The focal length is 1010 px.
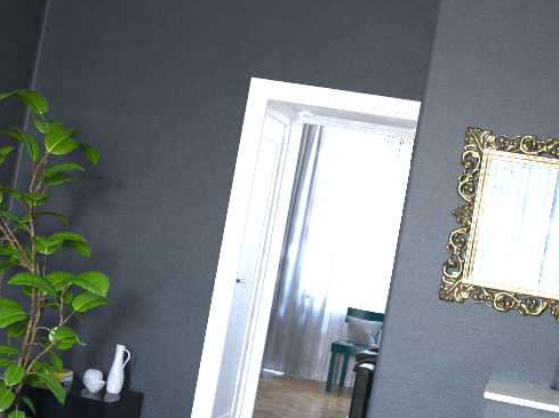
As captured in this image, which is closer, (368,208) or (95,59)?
(95,59)

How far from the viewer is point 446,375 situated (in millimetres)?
4397

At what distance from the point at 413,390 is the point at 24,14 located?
3.24 meters

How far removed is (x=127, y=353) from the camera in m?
5.97

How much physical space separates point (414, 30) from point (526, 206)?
1.70 m

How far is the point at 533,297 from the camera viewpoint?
433cm

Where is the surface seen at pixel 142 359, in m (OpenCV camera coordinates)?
(-0.79, 0.87, 5.94)

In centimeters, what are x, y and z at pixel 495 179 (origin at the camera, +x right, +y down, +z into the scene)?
(94, -13, 438)

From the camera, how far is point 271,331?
10.4 m

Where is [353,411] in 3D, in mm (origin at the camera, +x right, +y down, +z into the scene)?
(542, 1475, 7357)

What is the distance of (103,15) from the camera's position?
6140 mm

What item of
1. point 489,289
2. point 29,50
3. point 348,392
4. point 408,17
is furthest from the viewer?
point 348,392

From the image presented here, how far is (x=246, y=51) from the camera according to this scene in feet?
19.4

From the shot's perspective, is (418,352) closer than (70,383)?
Yes

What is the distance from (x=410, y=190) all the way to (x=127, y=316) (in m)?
2.21

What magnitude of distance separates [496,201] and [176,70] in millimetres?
2384

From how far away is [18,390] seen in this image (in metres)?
4.88

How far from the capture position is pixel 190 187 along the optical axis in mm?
5937

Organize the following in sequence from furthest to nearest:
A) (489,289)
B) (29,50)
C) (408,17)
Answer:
(29,50) > (408,17) > (489,289)

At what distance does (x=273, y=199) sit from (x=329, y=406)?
285 cm

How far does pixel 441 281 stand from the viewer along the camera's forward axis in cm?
443

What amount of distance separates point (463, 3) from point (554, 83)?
1.79 feet

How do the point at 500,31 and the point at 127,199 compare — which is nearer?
the point at 500,31
